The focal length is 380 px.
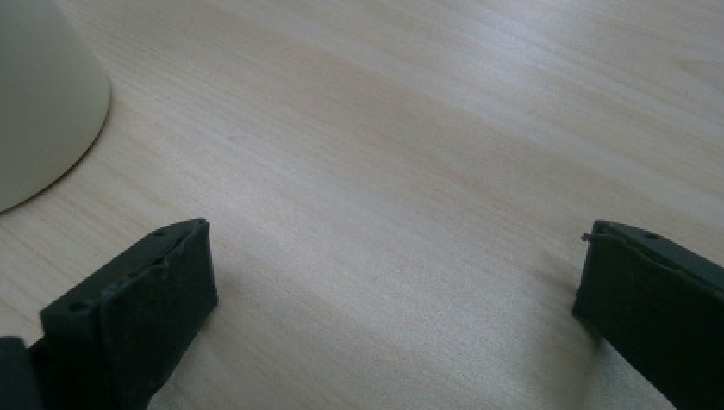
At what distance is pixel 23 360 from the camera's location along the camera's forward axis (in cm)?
4.5

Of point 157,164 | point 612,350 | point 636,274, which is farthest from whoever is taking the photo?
point 157,164

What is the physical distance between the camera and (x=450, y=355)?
3.63 inches

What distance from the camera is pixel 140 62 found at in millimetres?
135

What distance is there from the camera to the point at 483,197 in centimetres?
11.2

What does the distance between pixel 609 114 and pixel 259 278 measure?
0.409ft

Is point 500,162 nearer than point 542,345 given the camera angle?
No

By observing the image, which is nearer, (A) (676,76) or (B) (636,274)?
(B) (636,274)

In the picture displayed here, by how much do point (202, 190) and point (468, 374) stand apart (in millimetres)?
89

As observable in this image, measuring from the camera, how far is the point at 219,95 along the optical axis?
0.128m

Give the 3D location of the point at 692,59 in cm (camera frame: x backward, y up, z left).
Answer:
(-13.8, 5.4, -12.2)

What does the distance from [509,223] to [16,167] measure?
13.6 cm

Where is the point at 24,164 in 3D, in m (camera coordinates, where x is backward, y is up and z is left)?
(-0.099, 0.011, 0.091)

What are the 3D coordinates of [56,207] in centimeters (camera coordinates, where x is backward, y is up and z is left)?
(-10.9, -0.1, 9.0)

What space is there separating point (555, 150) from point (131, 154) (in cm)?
13.5

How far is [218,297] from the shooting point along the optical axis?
3.79 inches

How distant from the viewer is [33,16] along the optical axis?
0.305 feet

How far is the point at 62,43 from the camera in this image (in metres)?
0.103

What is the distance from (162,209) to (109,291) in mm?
60

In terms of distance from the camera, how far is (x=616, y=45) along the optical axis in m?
0.141

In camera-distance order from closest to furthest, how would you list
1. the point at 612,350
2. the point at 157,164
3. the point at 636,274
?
the point at 636,274
the point at 612,350
the point at 157,164

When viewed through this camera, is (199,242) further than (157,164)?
No

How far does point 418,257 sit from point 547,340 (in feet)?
0.125
